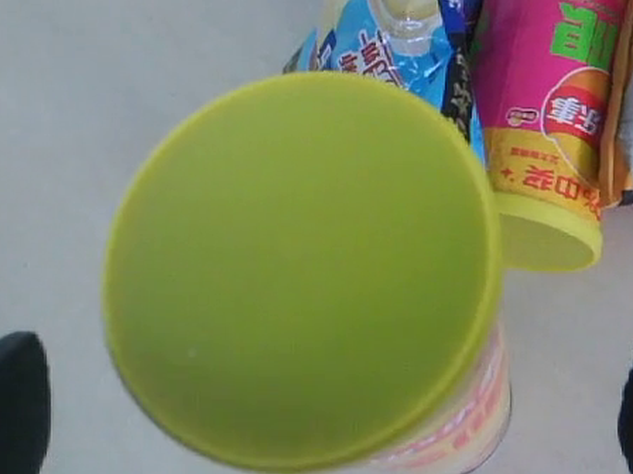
The estimated depth of point x=4, y=37 from the camera is eighteen inches.
The distance of point x=447, y=103 from the yellow-red chip tube located at x=303, y=267 is about five inches.
The yellow-red chip tube located at x=303, y=267 appears at a camera distance of five inches.
Going straight from the pink tube located at x=553, y=43 to point x=284, y=445 covers nine inches.
Relative to the camera, the pink tube located at x=553, y=43 sits at a depth of eleven inches.
